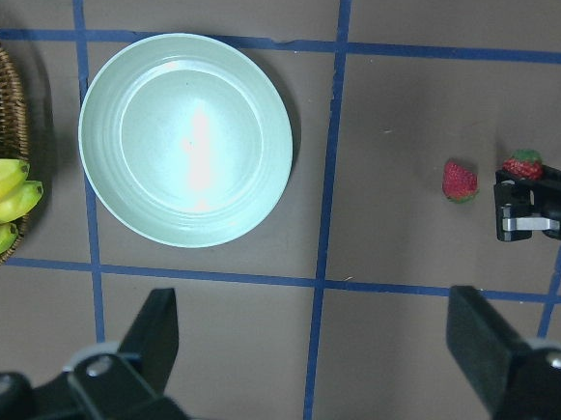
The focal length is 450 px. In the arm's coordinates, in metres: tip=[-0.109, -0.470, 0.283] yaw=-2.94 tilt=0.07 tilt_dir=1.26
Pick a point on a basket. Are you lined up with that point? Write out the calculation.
Basket: at (2, 135)
Where the gripper would land: (307, 149)
Gap right in the image ≈ -0.294 m
Gap up in the image ≈ 0.017 m
Image right, in the arm's axes = (cos(yaw), sin(yaw)) = (cos(-2.94), sin(-2.94)) = (-0.980, -0.200)
Image up, in the arm's axes = (-sin(yaw), cos(yaw)) = (0.200, -0.980)
Move = gap right × image right + gap up × image up = -0.294 × (-0.980, -0.200) + 0.017 × (0.200, -0.980) = (0.292, 0.042) m
New position = tip + move = (-0.109, -0.470) + (0.292, 0.042) = (0.183, -0.428) m
Length of the move = √(0.292² + 0.042²) = 0.295 m
Lined up (within 0.02 m)? 0.295 ≥ 0.02, so no
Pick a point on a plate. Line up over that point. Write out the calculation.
Plate: at (186, 140)
Where the gripper would land: (307, 149)
Gap right in the image ≈ -0.114 m
Gap up in the image ≈ 0.010 m
Image right, in the arm's axes = (cos(yaw), sin(yaw)) = (cos(-2.94), sin(-2.94)) = (-0.980, -0.200)
Image up, in the arm's axes = (-sin(yaw), cos(yaw)) = (0.200, -0.980)
Move = gap right × image right + gap up × image up = -0.114 × (-0.980, -0.200) + 0.010 × (0.200, -0.980) = (0.114, 0.013) m
New position = tip + move = (-0.109, -0.470) + (0.114, 0.013) = (0.005, -0.457) m
Length of the move = √(0.114² + 0.013²) = 0.115 m
Lined up before moving (within 0.02 m)? 0.115 ≥ 0.02, so no
